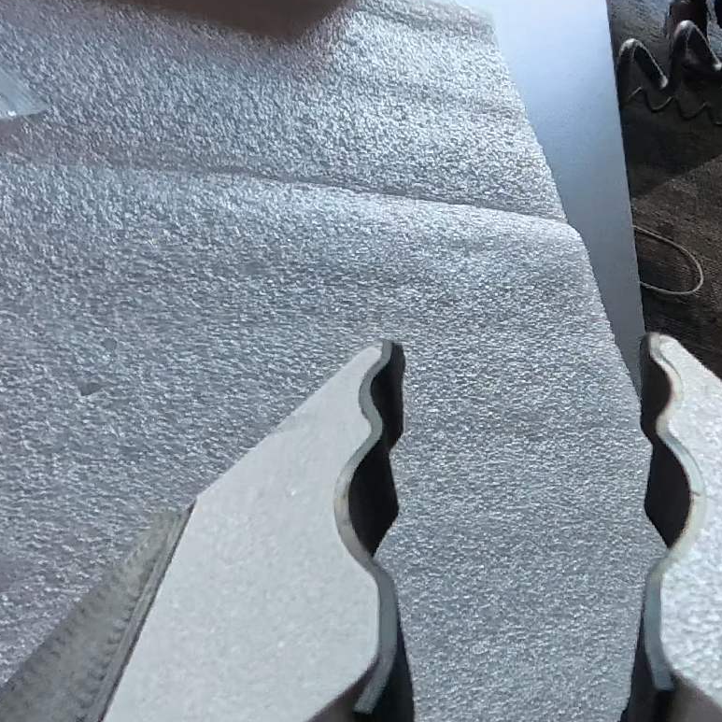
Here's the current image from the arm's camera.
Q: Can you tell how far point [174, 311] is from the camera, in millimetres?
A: 182
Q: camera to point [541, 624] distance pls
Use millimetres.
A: 158
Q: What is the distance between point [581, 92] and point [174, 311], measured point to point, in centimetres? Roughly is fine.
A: 20
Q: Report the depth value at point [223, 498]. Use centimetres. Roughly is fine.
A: 10
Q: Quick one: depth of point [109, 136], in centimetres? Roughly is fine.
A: 21
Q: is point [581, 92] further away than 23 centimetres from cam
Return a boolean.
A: True
